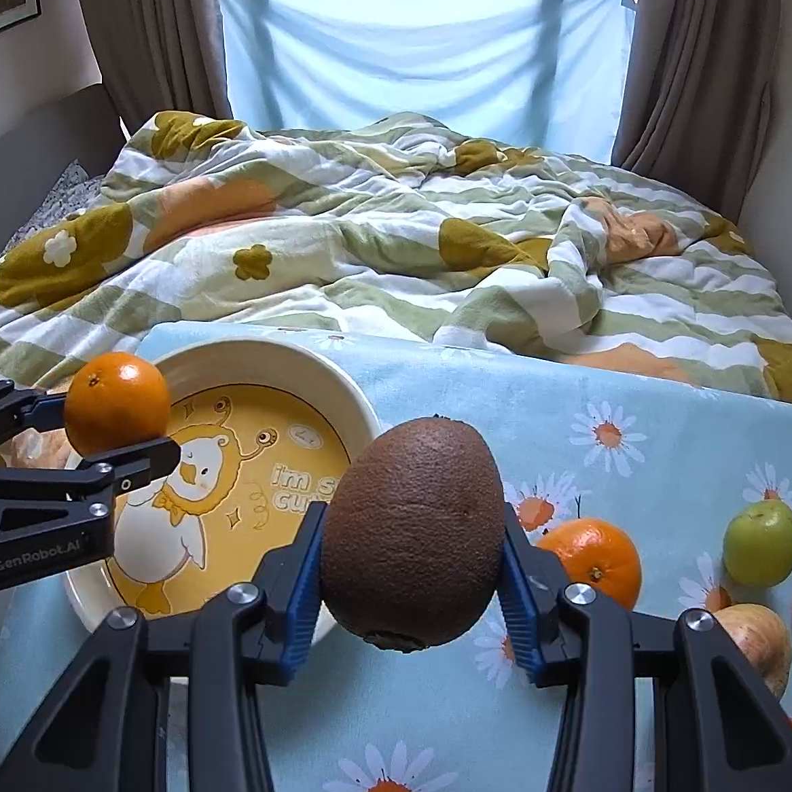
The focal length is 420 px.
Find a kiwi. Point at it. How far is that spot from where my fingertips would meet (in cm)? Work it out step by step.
Where the fingertips would meet: at (410, 524), depth: about 12.9 cm
Kiwi: at (411, 554), depth: about 8.9 cm
Ahead = object depth - fingertip depth = 8.9 - 12.9 = -4.0 cm
Right of the fingertips: about 0.0 cm
Down from the fingertips: about -0.4 cm
Distance = sqrt(ahead^2 + right^2 + down^2) = sqrt((-4.0)^2 + 0.0^2 + (-0.4)^2) = 4.0 cm
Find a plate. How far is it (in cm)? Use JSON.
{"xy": [268, 422], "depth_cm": 24.3}
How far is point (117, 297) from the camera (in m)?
0.555
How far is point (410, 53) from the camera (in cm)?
95.6
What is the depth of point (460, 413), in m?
0.255
